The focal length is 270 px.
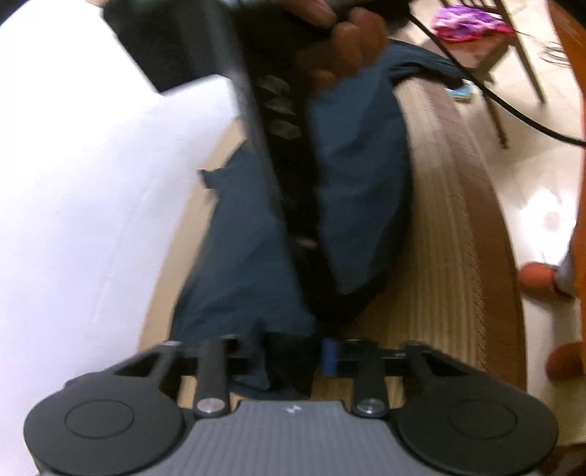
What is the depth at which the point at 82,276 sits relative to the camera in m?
0.65

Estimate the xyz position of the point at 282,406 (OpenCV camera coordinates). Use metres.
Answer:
(-0.003, 0.037, 0.062)

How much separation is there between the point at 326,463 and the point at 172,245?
898mm

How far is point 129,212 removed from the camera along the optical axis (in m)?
0.78

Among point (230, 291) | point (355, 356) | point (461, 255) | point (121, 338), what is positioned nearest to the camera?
point (355, 356)

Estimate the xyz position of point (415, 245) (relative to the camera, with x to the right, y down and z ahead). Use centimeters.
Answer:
(9.4, -1.0, 19.8)

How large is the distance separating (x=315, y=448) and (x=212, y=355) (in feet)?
0.16

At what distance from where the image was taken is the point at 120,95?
77.6cm

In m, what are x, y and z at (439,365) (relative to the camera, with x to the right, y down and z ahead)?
(0.049, 0.036, 0.078)

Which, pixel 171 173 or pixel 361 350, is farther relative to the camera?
pixel 171 173

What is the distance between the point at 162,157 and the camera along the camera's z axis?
0.89 meters

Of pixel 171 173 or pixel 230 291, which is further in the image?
pixel 171 173

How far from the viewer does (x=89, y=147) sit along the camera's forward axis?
69.1cm

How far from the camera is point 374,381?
0.07 meters

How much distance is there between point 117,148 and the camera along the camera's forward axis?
76.8 centimetres

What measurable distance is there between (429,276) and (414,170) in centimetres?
10.7

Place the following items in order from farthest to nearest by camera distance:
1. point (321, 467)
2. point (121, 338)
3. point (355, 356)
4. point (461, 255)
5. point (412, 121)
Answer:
point (121, 338) → point (412, 121) → point (461, 255) → point (355, 356) → point (321, 467)

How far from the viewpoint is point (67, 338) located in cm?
57.1

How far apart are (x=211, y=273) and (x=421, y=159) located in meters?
0.38

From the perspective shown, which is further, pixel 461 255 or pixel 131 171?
pixel 131 171

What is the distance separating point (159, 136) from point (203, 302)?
0.80 meters

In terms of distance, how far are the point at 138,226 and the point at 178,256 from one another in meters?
0.23

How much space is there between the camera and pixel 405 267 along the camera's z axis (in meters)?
0.20
